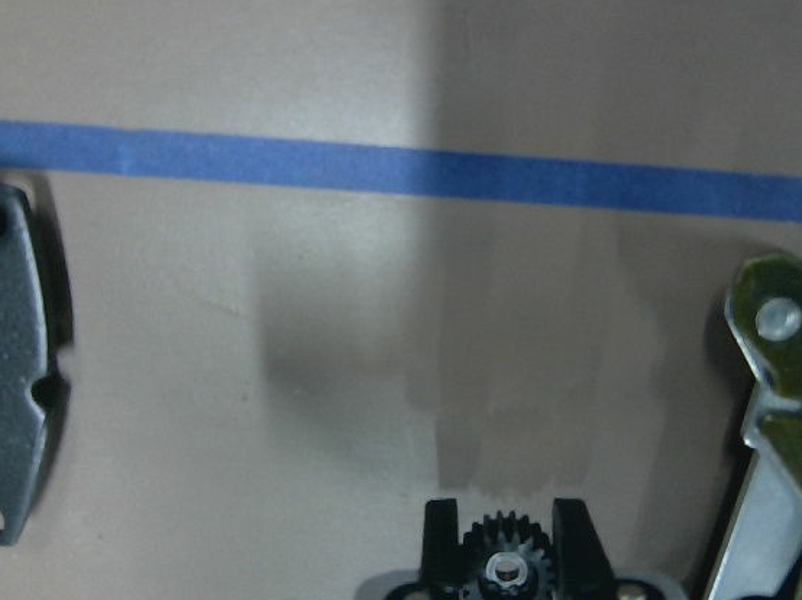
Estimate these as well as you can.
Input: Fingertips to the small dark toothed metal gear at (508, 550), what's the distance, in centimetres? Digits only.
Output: 1.6
